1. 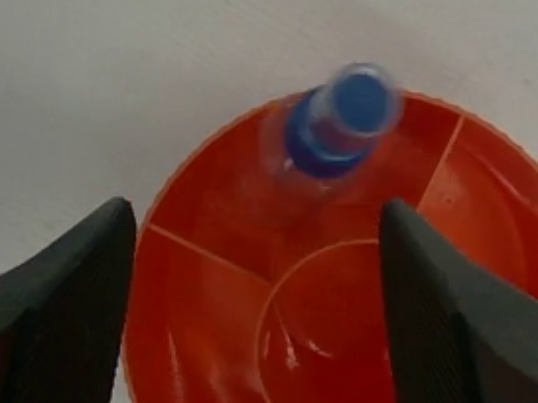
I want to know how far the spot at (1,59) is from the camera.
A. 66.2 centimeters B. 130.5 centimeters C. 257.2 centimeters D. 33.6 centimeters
D.

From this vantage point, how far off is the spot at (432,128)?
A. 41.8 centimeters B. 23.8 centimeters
B.

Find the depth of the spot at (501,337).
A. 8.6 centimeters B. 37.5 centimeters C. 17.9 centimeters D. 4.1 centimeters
A.

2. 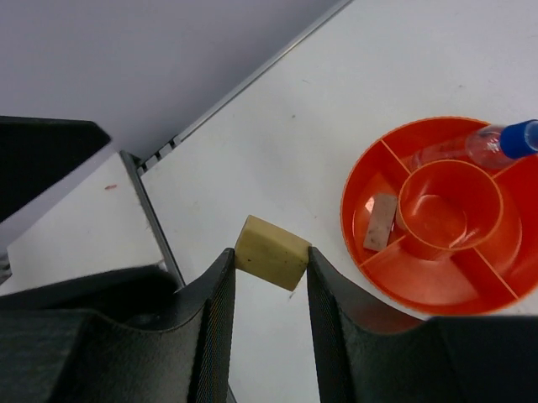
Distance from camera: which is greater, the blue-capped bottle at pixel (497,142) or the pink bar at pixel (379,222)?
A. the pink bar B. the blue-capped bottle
A.

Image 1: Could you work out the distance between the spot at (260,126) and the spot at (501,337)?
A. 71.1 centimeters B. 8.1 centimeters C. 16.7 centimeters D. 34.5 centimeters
C.

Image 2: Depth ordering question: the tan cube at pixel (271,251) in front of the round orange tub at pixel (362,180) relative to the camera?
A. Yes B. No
A.

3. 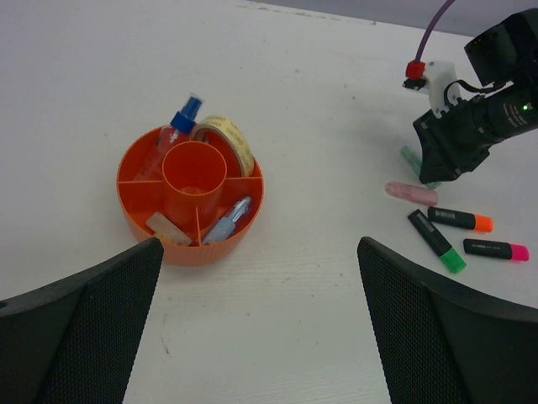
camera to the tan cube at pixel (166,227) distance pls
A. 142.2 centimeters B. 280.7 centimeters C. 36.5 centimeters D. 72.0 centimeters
C.

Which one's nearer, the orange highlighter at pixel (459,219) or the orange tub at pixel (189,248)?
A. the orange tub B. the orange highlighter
A.

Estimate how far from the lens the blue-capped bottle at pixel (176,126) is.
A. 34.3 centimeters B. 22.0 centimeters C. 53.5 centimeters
A.

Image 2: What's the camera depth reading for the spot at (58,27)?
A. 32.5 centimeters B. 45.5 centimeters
A.

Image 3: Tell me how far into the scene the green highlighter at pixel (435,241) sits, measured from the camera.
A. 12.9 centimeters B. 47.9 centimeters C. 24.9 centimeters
B.

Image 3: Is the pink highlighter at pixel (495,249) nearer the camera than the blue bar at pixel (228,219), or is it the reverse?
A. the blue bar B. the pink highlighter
A.

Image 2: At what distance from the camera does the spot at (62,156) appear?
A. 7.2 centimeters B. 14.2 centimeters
B.

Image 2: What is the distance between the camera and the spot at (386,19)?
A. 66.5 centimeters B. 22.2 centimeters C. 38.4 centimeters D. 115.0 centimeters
C.

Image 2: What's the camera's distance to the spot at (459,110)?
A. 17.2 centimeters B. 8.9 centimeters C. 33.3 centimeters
C.

